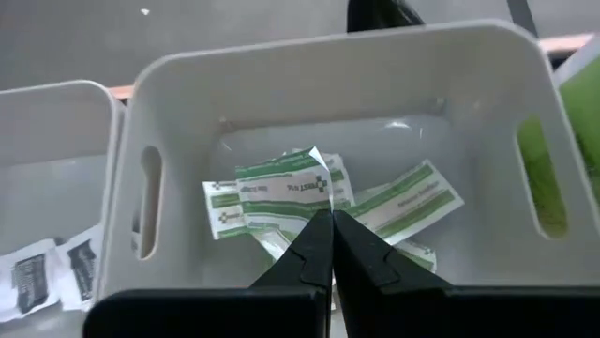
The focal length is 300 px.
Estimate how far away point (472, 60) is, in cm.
15.1
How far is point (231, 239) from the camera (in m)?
0.201
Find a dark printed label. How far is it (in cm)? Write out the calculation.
Position in the image: (30, 271)
Endpoints: (28, 259), (33, 307)
Size in the image = sqrt((33 - 28)^2 + (307 - 259)^2) = 48 px
Real size ≈ 3.4 cm
Distance = focal length * real size / size in the image = 300 * 3.4 / 48 = 21.2 cm
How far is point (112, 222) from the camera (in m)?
0.133
